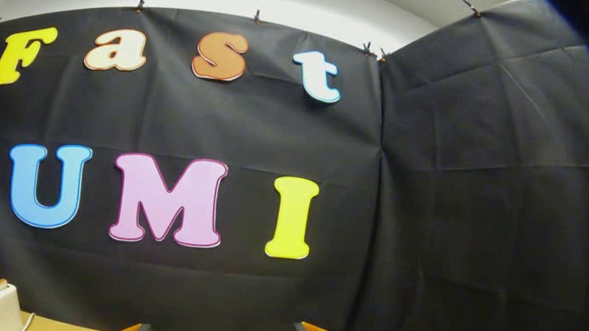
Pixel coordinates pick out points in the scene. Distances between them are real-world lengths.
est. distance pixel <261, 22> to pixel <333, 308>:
132.0cm
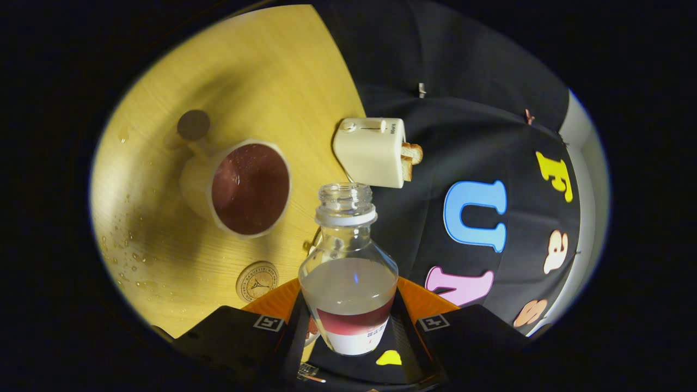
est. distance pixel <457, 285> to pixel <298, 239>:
57.2cm
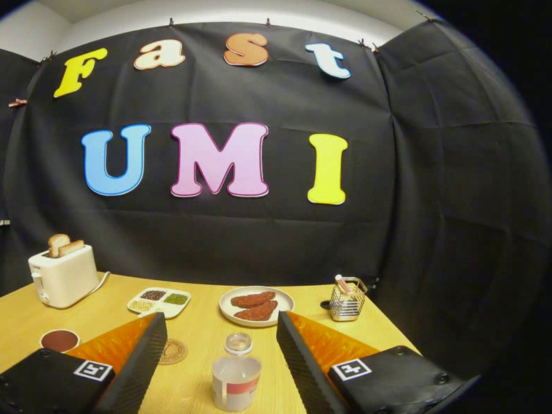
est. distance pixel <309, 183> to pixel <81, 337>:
85.9cm
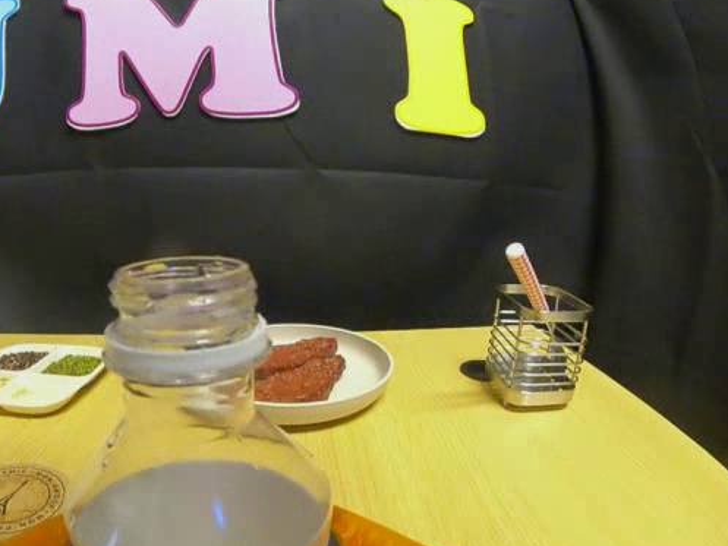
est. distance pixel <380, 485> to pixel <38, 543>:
23.0cm
